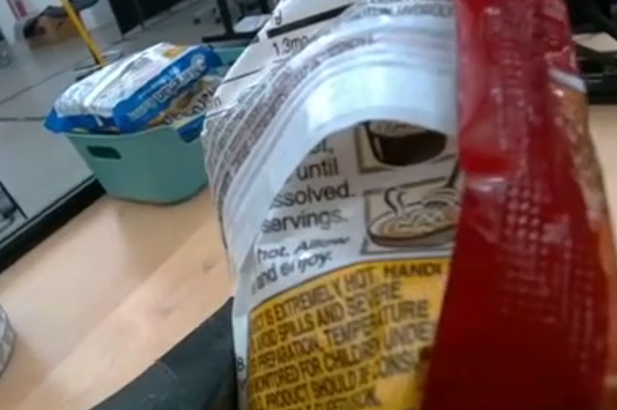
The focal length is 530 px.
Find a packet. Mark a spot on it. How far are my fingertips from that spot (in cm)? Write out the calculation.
Where the fingertips would meet: at (329, 327), depth ≈ 11.0 cm
Packet: at (376, 90), depth ≈ 7.1 cm
Forward = object depth - fingertip depth = 7.1 - 11.0 = -3.9 cm
Right of the fingertips ≈ 0.3 cm
Down from the fingertips ≈ -3.8 cm
Distance = sqrt(forward^2 + right^2 + down^2) = sqrt((-3.9)^2 + 0.3^2 + (-3.8)^2) = 5.5 cm
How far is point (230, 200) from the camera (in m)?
0.09
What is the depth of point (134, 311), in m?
0.37
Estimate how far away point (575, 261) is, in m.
0.06
